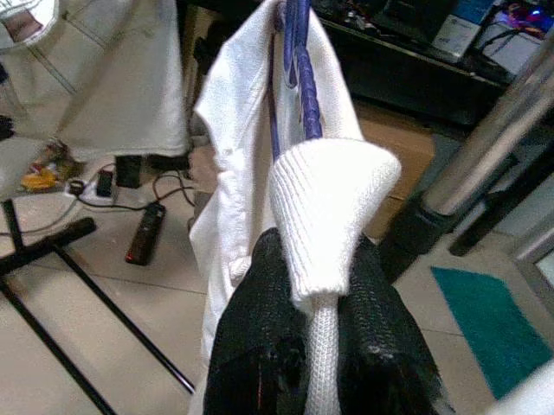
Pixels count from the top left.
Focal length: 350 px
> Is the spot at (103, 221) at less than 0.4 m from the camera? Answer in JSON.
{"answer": false}
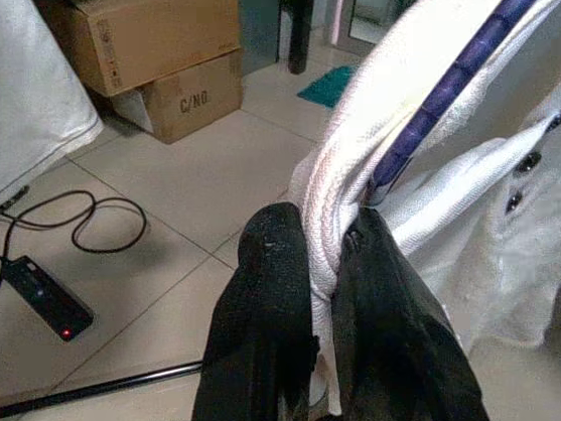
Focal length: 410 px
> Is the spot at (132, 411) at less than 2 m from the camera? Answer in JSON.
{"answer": true}
